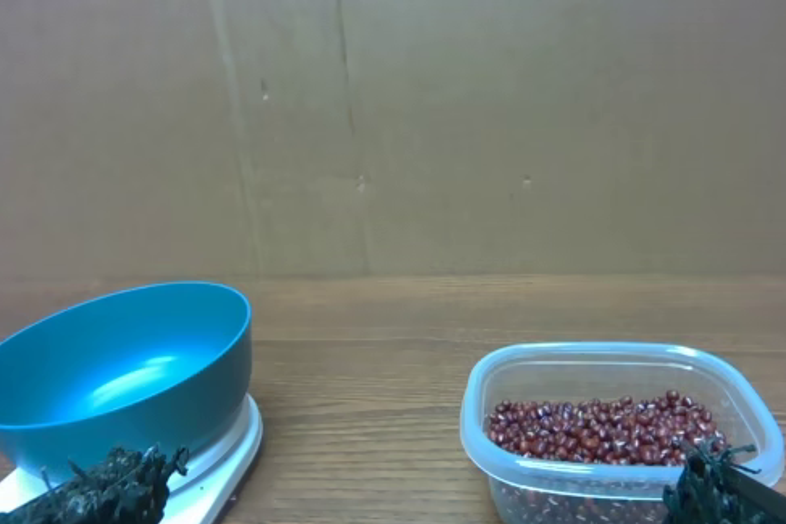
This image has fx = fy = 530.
Operator: In your own frame, how far and which ways do you need to move to touch the white scale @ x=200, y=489?
Robot: 5.5 in left, 6.9 in down and 6.6 in forward
Operator: What's the sideways correction so the jaws line up with the blue bowl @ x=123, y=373?
Robot: 9.1 in left
Operator: Determine if the end effector, advanced 20 in along its pointing direction, would still be short of the blue bowl. Write 1 for yes and 0 for no.
Robot: 0
